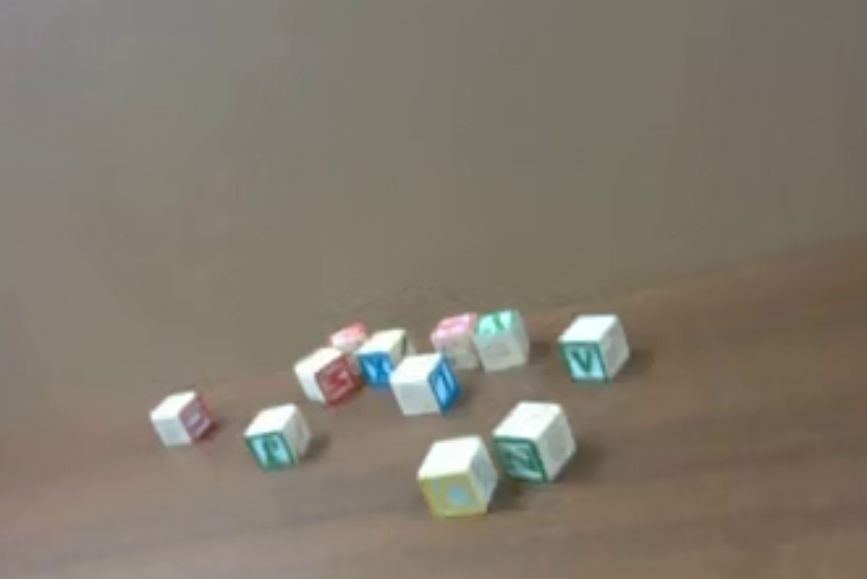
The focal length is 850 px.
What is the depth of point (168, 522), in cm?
56.6
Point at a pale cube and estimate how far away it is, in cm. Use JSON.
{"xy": [454, 472], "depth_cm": 44.1}
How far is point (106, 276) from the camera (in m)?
0.748
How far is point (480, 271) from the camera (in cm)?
66.2
